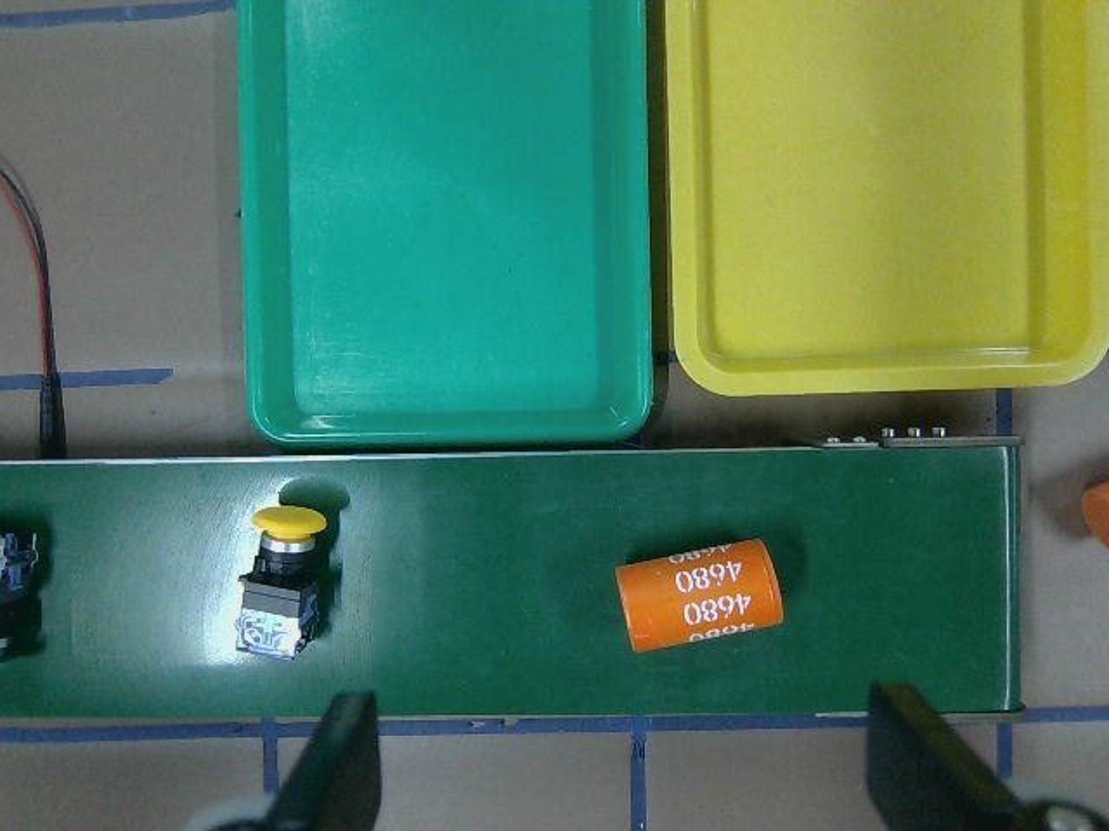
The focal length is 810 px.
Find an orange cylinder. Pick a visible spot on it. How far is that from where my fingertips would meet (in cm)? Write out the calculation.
Where the fingertips would meet: at (617, 705), depth: about 16.0 cm
Orange cylinder: at (706, 592), depth: about 43.0 cm
Forward = object depth - fingertip depth = 43.0 - 16.0 = 27.0 cm
Right of the fingertips: about 6.7 cm
Down from the fingertips: about 3.7 cm
Straight-line distance = sqrt(forward^2 + right^2 + down^2) = sqrt(27.0^2 + 6.7^2 + 3.7^2) = 28.1 cm
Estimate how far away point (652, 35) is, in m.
0.510
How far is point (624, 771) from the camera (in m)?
0.526
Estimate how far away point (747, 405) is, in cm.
51.7
